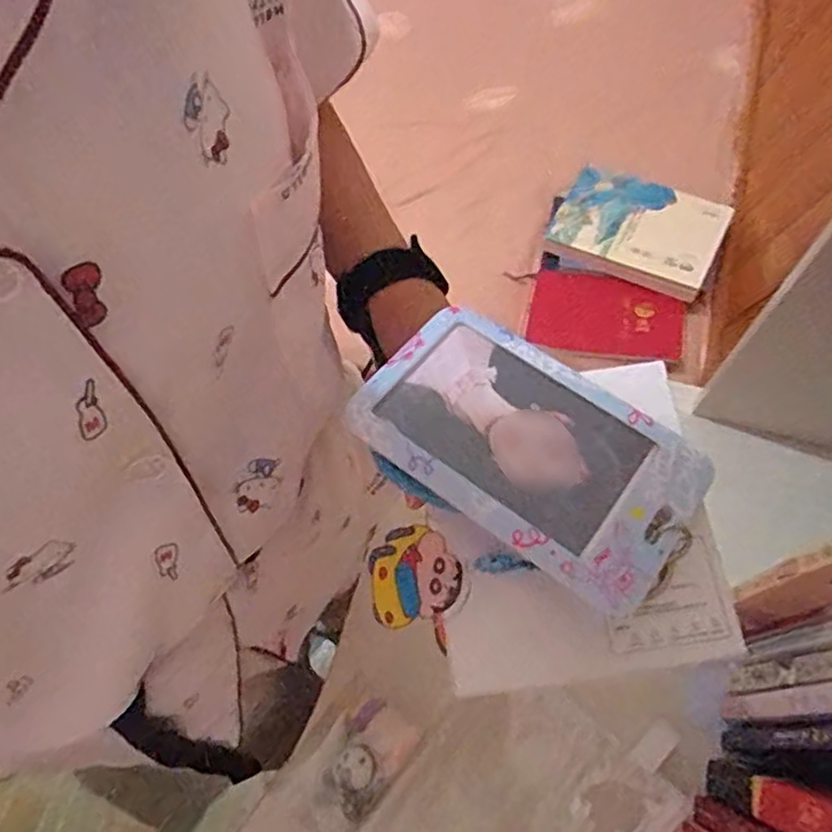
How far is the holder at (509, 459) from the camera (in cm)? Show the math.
Endpoints: (394, 354), (674, 551)
Physical span: about 11.2 cm
Span in pixels = sqrt((674 - 394)^2 + (551 - 354)^2) = 342 px
Focal length: about 710 px
Distance from the camera = focal length * physical span / span in pixels = 710 * 11.2 / 342 = 23.3 cm
